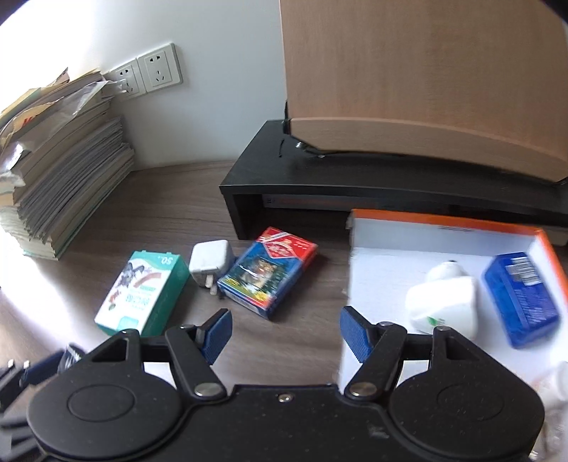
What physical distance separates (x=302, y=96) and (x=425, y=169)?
5.93 inches

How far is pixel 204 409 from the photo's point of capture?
49mm

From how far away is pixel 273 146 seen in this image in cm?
30.8

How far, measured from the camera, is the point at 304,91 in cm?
24.8

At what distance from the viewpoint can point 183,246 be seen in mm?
318

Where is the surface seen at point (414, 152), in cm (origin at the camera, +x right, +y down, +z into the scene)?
(13.5, -10.2, 24.2)

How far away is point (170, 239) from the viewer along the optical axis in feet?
1.08

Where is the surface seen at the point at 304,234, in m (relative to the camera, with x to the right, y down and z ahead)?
(0.022, -0.017, 0.305)

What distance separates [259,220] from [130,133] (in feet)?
1.32

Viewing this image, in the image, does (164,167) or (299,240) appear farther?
(164,167)

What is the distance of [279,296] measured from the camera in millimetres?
234

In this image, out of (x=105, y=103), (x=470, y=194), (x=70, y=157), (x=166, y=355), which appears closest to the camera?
(x=166, y=355)

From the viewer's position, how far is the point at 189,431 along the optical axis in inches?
1.66

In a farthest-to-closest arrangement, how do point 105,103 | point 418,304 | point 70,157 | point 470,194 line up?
point 105,103 > point 70,157 > point 470,194 > point 418,304

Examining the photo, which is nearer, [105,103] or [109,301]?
[109,301]

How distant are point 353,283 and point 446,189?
12.9 centimetres

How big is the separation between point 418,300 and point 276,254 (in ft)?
0.46

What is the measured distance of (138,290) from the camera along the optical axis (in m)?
0.23

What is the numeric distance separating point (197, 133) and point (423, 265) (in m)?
0.44

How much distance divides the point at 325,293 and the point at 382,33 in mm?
276

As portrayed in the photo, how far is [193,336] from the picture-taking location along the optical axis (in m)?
0.09

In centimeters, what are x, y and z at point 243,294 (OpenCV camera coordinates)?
(-3.8, 4.1, 23.3)
